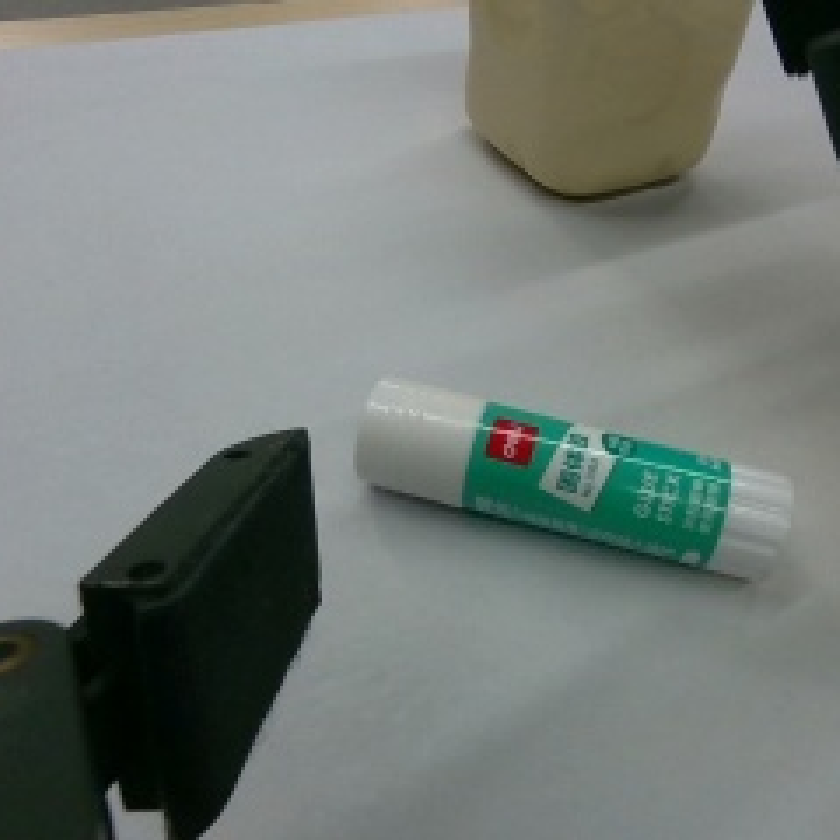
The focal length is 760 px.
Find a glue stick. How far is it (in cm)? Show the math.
Pixel: (491, 460)
Edges: (361, 425), (785, 533)
Span in the image = sqrt((785 - 361)**2 + (533 - 425)**2) = 438 px
Real span ~ 9.6 cm
Depth = focal length * real span / span in the image = 760 * 9.6 / 438 = 16.7 cm
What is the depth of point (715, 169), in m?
0.330
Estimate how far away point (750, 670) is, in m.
0.163
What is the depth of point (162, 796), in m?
0.068
